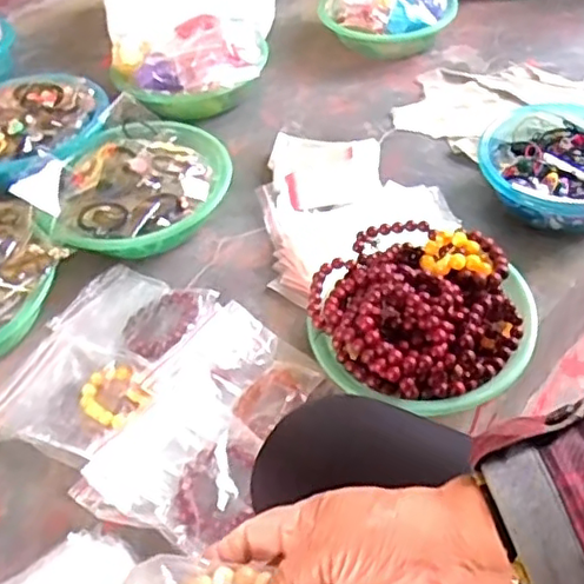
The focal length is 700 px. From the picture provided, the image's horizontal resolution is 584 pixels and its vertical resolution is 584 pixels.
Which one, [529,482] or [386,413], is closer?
[529,482]

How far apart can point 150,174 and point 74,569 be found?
1.574 ft

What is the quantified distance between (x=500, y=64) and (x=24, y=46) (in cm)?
89.3

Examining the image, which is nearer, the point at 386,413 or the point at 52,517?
the point at 386,413

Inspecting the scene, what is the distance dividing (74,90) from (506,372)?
2.399ft

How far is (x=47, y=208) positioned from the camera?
0.912 meters

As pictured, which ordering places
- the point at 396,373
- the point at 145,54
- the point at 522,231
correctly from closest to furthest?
the point at 396,373 → the point at 522,231 → the point at 145,54

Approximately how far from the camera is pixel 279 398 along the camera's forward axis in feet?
2.402

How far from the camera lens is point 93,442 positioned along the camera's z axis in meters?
0.736

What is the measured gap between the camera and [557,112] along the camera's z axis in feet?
3.164

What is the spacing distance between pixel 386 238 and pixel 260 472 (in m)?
0.391

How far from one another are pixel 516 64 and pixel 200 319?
0.729 meters

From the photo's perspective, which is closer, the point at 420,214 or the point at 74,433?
the point at 74,433

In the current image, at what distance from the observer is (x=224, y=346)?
78.0 cm

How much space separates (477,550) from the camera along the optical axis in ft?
1.109

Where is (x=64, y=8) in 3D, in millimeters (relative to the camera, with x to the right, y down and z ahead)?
(-436, -556, 1413)

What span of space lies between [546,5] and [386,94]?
463mm

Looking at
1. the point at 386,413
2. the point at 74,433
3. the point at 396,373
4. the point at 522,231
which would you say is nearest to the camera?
the point at 386,413

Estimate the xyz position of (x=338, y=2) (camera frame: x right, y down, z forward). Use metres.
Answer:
(0.085, -0.515, 1.212)

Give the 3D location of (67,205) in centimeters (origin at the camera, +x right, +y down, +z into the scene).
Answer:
(-27.6, -11.2, 92.8)

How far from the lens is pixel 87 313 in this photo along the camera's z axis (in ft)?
2.843

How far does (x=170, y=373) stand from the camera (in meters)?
0.765

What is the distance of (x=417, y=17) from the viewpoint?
3.725 ft
